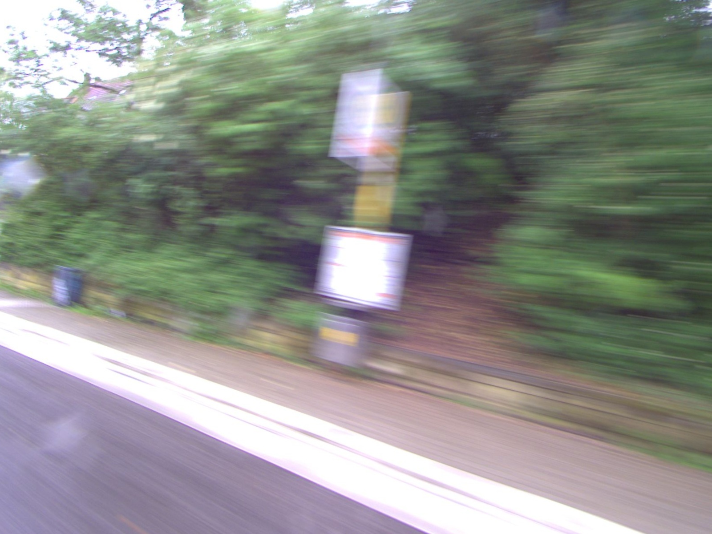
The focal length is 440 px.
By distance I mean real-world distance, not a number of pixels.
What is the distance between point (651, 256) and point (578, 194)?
1016mm

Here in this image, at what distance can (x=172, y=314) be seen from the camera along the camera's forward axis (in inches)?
300

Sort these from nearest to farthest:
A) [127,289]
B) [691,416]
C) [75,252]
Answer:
1. [691,416]
2. [127,289]
3. [75,252]

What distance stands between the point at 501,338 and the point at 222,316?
13.4 ft

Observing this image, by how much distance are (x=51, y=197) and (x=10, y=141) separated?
1.42 m

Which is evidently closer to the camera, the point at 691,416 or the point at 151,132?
the point at 691,416

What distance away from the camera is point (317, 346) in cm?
604

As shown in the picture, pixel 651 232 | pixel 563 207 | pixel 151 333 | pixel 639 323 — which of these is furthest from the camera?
pixel 151 333

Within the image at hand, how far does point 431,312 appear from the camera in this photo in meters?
6.40

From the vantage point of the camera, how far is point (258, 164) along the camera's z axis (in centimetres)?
623

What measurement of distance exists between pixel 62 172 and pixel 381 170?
308 inches

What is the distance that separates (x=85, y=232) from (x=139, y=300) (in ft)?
8.44

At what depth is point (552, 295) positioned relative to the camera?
5.02m

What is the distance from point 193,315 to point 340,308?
120 inches

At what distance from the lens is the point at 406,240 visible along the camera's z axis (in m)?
7.94

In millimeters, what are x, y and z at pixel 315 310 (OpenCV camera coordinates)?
(-585, 606, 6346)

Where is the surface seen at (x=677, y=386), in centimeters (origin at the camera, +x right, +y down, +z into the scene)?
(313, 112, 437)

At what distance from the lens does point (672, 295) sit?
5434 millimetres

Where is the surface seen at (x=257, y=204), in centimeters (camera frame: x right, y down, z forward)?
(-180, -109, 797)

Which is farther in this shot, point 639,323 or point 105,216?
point 105,216

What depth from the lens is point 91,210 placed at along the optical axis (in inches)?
382

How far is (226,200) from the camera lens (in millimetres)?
8612
